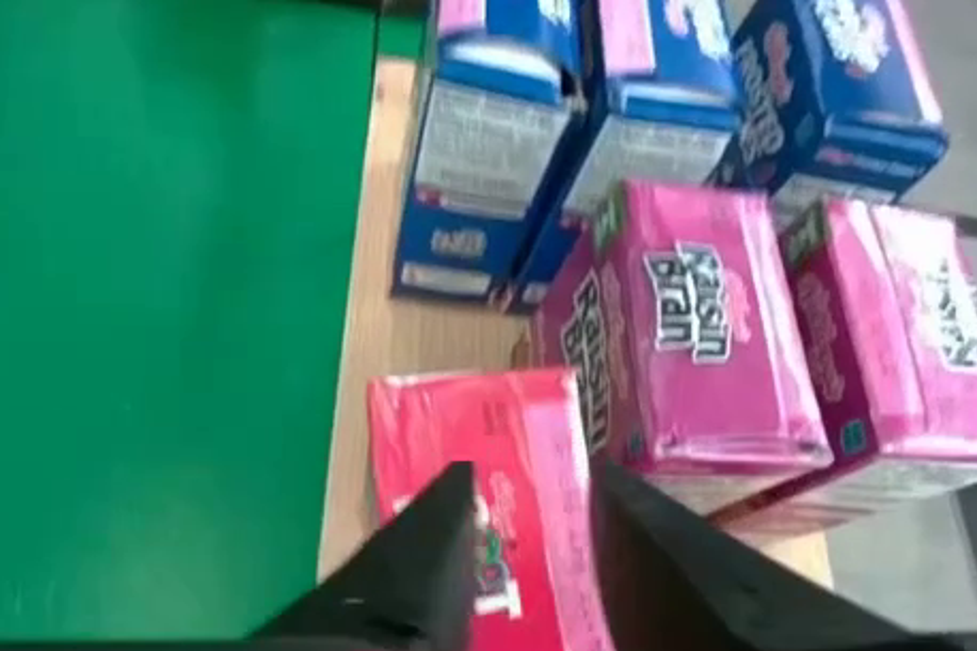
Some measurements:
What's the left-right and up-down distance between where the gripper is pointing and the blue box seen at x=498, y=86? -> 0.007 meters left, then 0.064 meters up
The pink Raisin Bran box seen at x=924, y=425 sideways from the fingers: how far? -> 0.090 meters right
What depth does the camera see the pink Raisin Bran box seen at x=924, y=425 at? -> 0.156 meters
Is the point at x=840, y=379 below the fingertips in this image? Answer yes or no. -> no
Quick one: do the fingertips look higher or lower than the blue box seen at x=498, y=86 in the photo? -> lower
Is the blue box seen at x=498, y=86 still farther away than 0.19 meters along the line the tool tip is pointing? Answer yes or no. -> no
